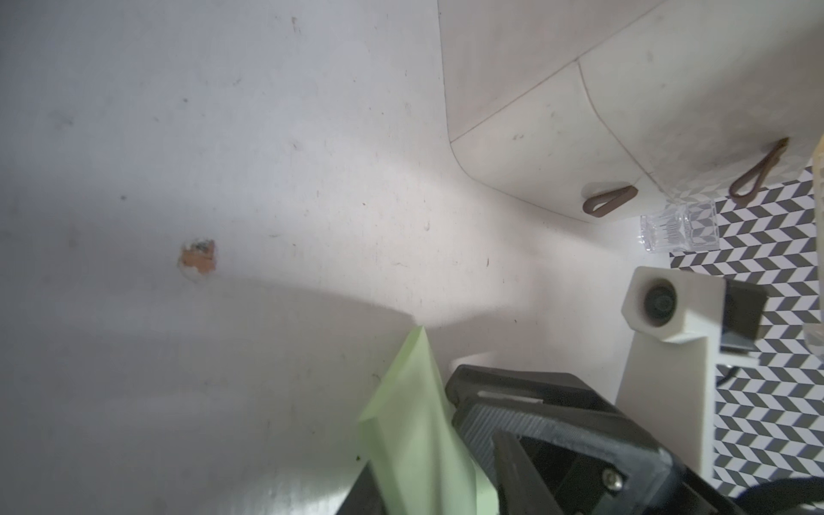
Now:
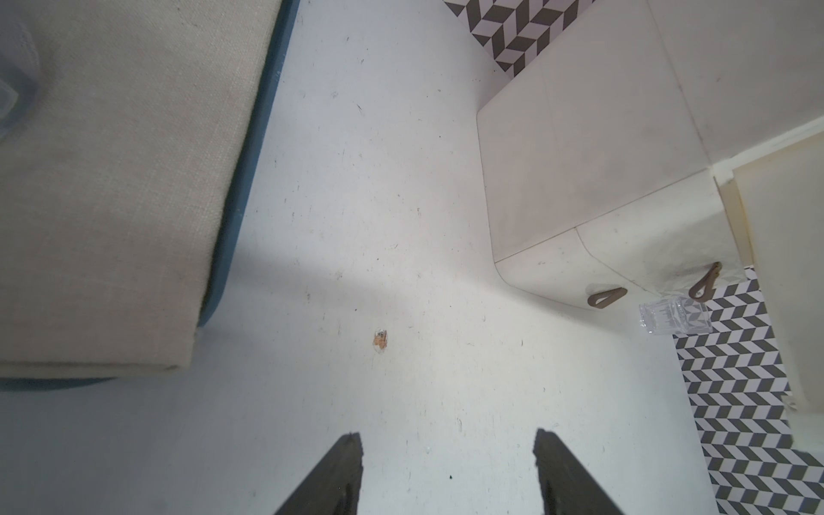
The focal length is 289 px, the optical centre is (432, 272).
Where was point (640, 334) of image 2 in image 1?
[636, 252]
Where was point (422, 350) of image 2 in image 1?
[303, 274]
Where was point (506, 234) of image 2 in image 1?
[468, 93]
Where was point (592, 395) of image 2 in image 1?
[574, 323]
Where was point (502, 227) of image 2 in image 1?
[463, 82]
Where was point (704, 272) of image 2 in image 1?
[759, 157]
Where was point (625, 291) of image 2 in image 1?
[634, 192]
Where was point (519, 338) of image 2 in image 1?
[482, 255]
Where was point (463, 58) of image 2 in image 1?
out of view
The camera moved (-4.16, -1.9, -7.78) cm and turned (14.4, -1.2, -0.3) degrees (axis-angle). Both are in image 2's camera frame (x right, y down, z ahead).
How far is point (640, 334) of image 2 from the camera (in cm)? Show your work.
In image 1: (636, 252)
Lens distortion: small
Without the rotation = (636, 252) rotated by (-14.4, 1.2, 0.3) degrees = (648, 327)
Parallax in x = 648 - 640 = 8 px, too small to triangulate
Estimated depth ≈ 51.8 cm
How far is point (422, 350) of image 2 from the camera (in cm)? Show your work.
In image 1: (303, 274)
Lens distortion: small
Without the rotation = (303, 274) rotated by (-14.4, 1.2, 0.3) degrees = (306, 347)
Parallax in x = 306 - 422 = -116 px
Pixels from centre = 306 - 432 = -126 px
Depth = (focal length · move right - pixels from centre · move ahead) / parallax = (289 · (-4.16) - (-126) · (-7.78)) / (-116) = (-1202.24 - 980.28) / (-116) = -2182.52 / (-116) = 18.8 cm
